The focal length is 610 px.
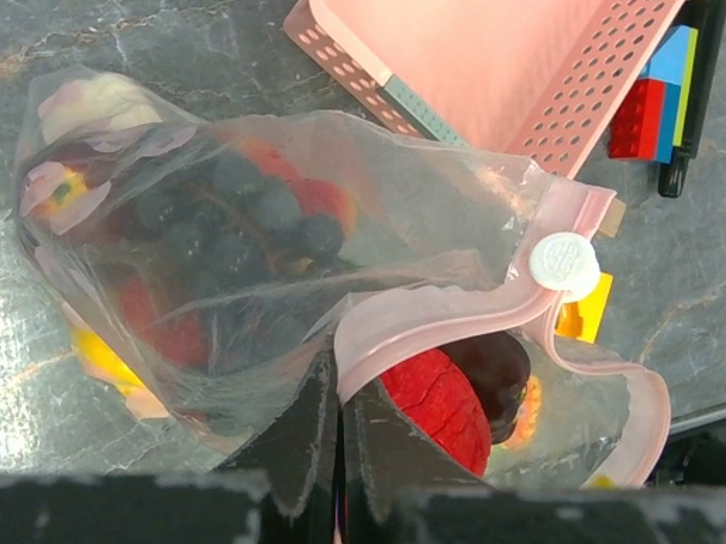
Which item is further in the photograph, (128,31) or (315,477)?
(128,31)

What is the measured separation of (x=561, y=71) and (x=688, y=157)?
0.468 ft

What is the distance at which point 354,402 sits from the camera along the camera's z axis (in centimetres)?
10.8

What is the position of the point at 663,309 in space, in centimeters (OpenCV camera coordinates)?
(28.6, 3.6, 58.5)

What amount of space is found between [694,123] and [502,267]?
1.534 ft

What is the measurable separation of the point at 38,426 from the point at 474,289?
330 millimetres

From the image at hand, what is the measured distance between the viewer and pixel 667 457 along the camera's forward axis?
1.980 feet

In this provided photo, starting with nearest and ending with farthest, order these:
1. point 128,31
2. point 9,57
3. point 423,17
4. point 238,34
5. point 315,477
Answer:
1. point 315,477
2. point 9,57
3. point 128,31
4. point 238,34
5. point 423,17

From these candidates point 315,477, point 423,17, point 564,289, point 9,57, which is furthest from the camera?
point 423,17

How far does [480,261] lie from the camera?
0.496ft

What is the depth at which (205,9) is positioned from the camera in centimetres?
38.0

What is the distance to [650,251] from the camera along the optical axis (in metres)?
0.57

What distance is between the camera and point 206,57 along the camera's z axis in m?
0.38

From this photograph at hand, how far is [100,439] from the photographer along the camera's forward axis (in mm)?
385

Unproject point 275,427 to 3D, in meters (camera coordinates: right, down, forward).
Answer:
(-0.014, 0.024, 0.094)

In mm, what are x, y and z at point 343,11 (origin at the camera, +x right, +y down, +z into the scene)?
(-14, -175, 412)

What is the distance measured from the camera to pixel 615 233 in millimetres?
544

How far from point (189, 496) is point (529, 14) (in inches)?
20.06

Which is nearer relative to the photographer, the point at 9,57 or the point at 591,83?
the point at 9,57

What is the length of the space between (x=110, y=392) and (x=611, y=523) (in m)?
0.40

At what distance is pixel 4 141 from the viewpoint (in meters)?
0.34

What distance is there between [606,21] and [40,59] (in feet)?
1.34
